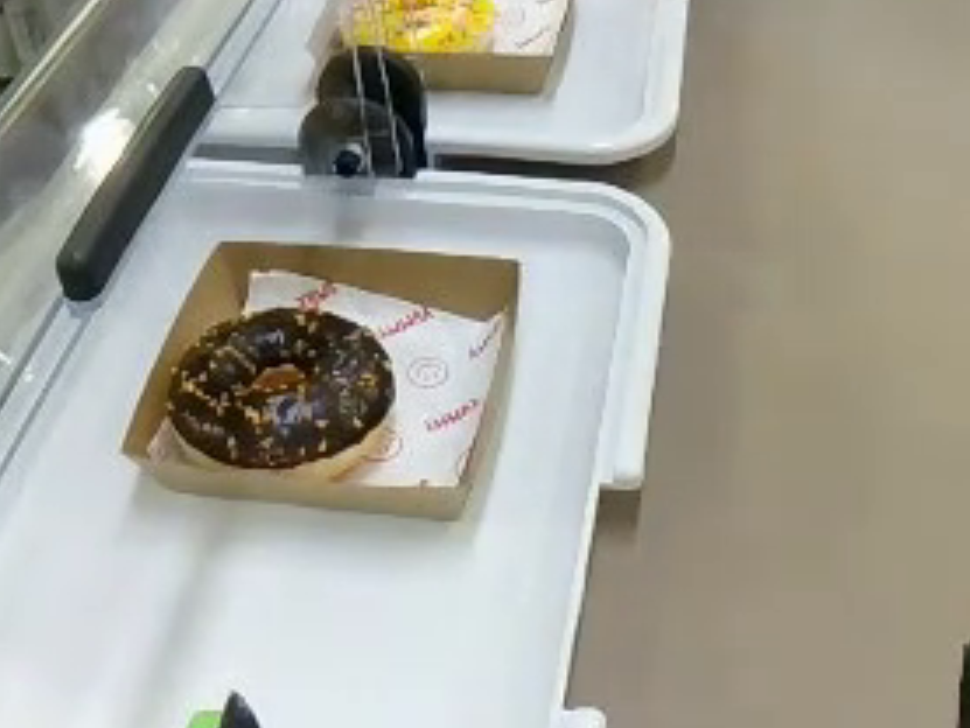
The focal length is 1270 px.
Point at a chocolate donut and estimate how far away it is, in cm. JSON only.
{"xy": [278, 390], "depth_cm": 51.1}
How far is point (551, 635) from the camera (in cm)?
45.0
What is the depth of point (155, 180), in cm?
33.9
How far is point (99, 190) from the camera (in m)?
0.33
